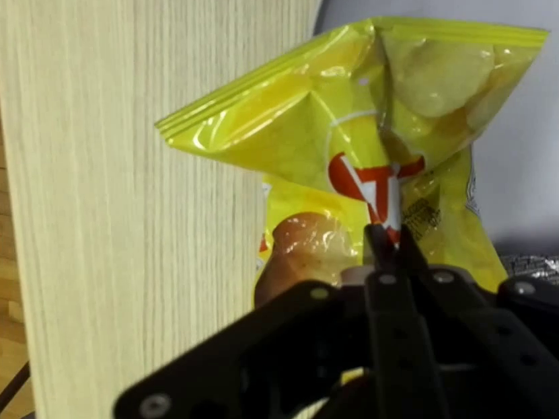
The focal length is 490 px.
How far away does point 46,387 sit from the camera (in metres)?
0.388

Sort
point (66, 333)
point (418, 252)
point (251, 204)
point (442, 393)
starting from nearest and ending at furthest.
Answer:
point (442, 393) → point (418, 252) → point (251, 204) → point (66, 333)

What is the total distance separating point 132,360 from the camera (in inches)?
14.00

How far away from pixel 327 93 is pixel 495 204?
5.67 inches

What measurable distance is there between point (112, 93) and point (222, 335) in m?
0.250

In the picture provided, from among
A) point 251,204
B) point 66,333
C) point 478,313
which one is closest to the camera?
point 478,313

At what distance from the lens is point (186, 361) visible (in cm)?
9.9

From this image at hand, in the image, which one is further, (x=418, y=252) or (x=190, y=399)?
(x=418, y=252)

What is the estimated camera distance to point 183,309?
333 mm

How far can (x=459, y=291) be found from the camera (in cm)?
12.2

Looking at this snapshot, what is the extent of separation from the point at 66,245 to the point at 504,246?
0.288 meters

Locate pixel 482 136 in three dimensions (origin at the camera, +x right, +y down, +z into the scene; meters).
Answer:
(0.106, -0.038, 0.254)

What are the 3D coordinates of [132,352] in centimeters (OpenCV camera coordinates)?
(-10.4, 10.1, 35.4)

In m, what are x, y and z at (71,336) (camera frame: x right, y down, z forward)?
(-0.153, 0.094, 0.370)

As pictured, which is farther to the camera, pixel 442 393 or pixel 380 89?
pixel 380 89

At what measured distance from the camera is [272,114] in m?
0.164

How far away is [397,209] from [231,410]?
93 mm

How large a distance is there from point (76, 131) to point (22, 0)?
0.286ft

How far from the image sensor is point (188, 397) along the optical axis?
90 millimetres

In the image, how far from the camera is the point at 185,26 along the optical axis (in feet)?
0.959

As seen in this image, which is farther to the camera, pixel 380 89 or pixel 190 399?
pixel 380 89

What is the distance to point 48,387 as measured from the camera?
0.387 m

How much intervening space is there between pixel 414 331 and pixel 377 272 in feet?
0.110
